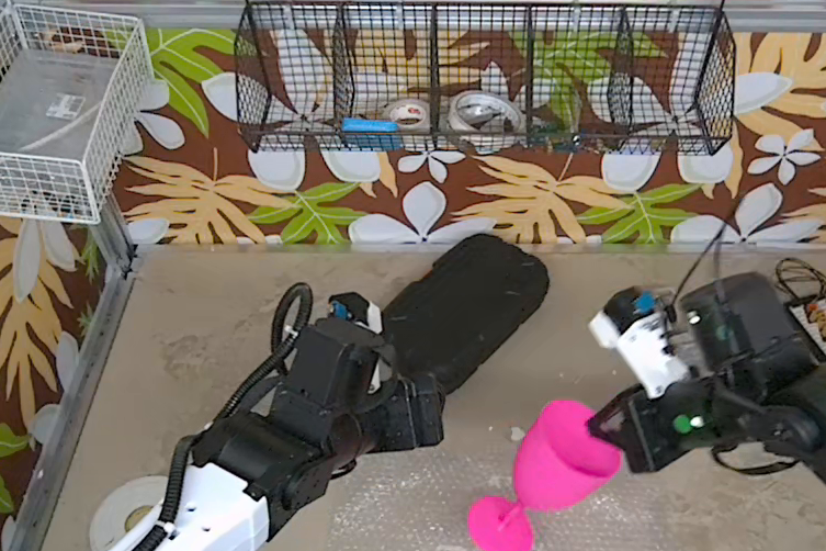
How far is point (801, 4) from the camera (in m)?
0.967
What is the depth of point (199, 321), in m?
1.149
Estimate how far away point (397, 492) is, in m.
0.972
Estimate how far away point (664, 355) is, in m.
0.669
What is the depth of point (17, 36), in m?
0.937
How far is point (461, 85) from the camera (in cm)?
101.1
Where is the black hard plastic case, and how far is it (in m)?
(477, 288), 1.103 m
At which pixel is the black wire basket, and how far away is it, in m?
(493, 64), 1.014 m
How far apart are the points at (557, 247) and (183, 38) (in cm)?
61.3
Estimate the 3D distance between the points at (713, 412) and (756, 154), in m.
0.641
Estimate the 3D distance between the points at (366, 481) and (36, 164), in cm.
49.1
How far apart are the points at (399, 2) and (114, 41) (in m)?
0.344
